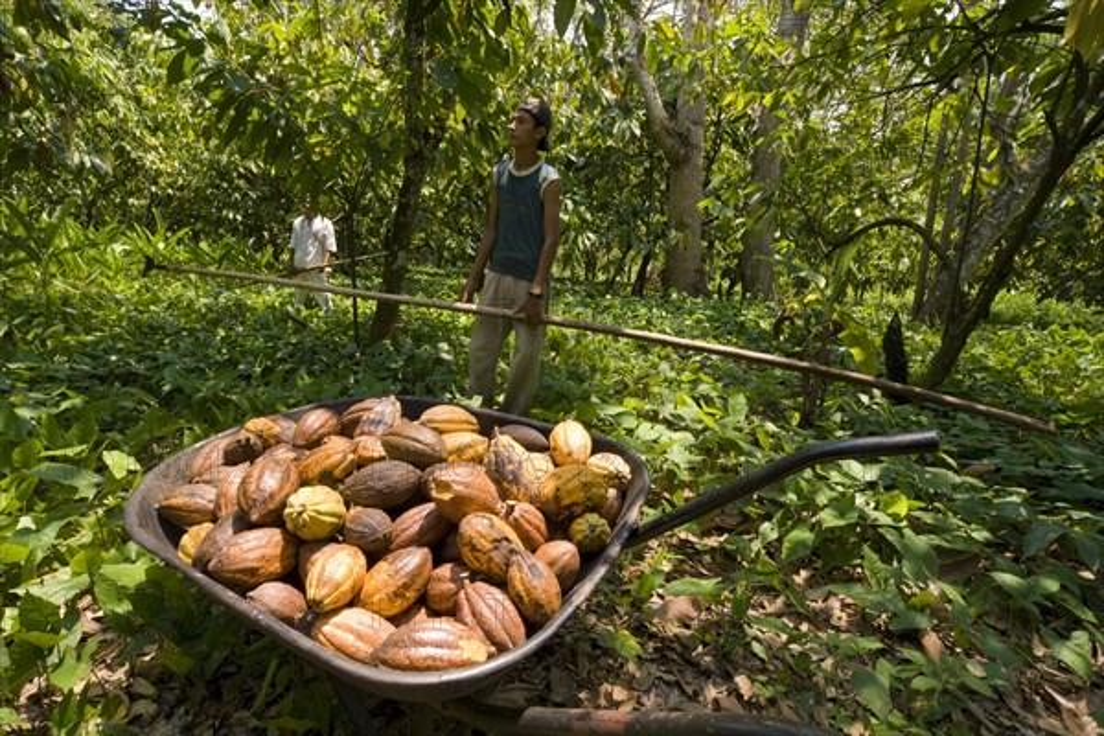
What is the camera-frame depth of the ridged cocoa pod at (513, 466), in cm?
173.6
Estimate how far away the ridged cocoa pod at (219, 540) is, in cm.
146.6
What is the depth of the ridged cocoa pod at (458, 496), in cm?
156.1
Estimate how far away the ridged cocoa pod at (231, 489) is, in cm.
166.3
